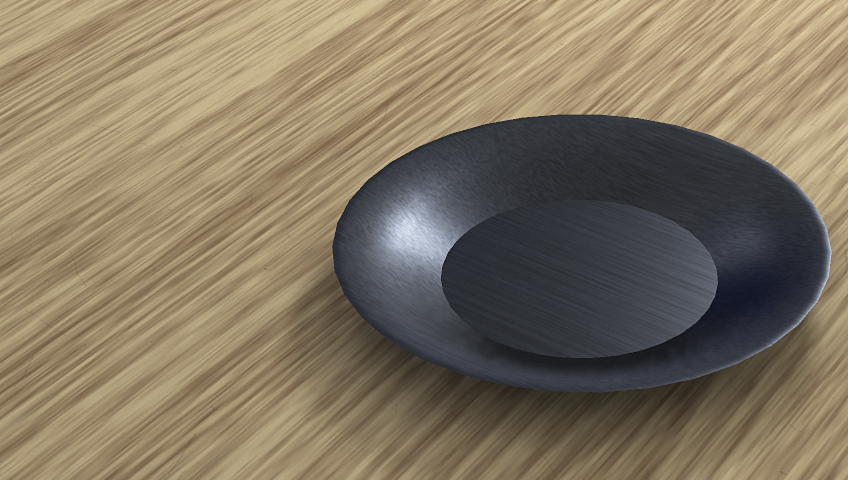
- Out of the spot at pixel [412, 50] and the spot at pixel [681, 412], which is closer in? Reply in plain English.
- Closer: the spot at pixel [681, 412]
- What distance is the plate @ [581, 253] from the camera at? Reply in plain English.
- I'd estimate 63.3 cm.
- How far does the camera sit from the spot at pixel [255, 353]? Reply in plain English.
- 59.8 cm.
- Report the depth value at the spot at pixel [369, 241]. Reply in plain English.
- 62.4 cm.
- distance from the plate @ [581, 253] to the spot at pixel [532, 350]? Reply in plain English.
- approx 6.0 cm
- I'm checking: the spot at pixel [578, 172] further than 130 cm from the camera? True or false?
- False.
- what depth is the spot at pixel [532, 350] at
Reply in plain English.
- 58.7 cm.
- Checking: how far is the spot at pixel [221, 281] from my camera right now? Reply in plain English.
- About 63.5 cm from the camera.
